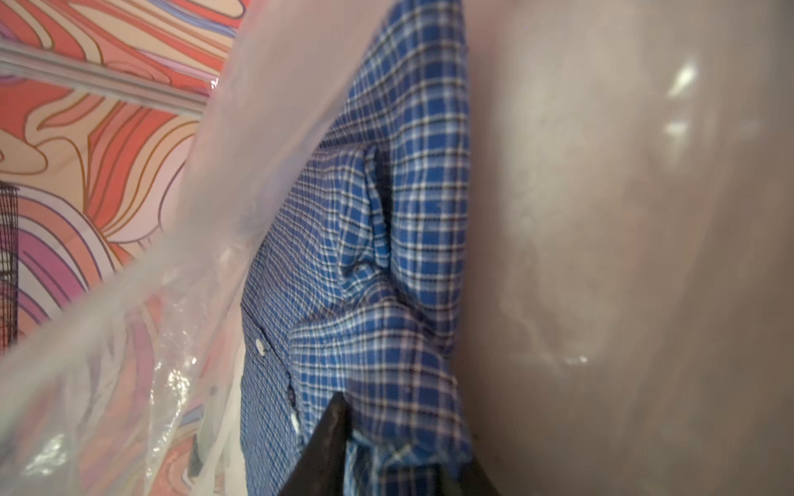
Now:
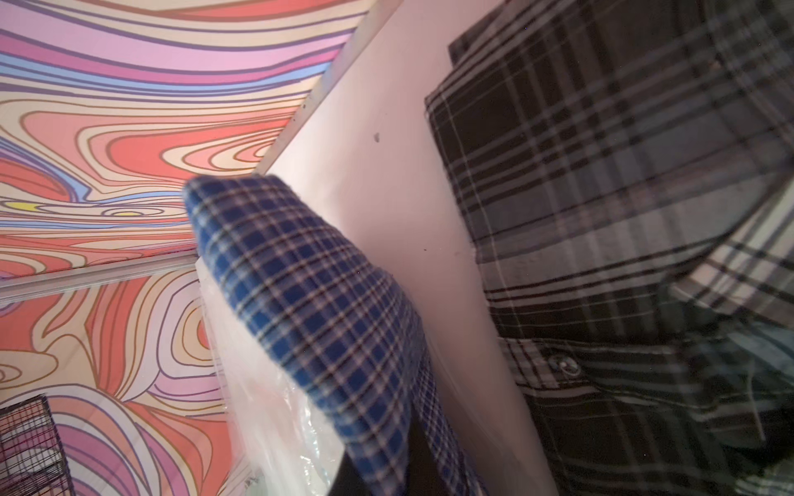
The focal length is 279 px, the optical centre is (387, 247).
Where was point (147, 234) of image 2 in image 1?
[168, 34]
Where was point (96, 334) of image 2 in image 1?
[98, 153]
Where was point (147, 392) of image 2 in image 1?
[137, 242]
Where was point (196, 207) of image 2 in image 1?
moved
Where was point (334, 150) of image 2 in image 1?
out of view
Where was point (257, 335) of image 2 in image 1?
moved
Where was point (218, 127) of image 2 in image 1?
out of view
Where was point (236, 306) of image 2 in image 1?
moved
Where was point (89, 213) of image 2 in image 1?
out of view
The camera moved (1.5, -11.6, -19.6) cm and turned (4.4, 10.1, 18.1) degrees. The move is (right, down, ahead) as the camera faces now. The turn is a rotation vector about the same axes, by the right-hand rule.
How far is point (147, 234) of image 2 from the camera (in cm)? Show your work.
Same point in image 1: (168, 34)
Lens distortion: small, but non-square pixels can throw off triangulation
Depth by eye ≈ 55.4 cm
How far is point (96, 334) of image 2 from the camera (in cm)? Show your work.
Same point in image 1: (98, 153)
Lens distortion: small
With the camera's turn undone = (98, 153) rotated by (-4.4, -10.1, -18.1) degrees = (-40, 280)
Shift in x = -40 − 96 = -136 px
Pixels from centre = -40 − 387 = -427 px
Depth = (focal length × move right − pixels from centre × move ahead) / shift = (279 × 1.5 − (-427) × (-19.6)) / (-136) = (418.5 − 8369.2) / (-136) = -7950.7 / (-136) = 58.5 cm
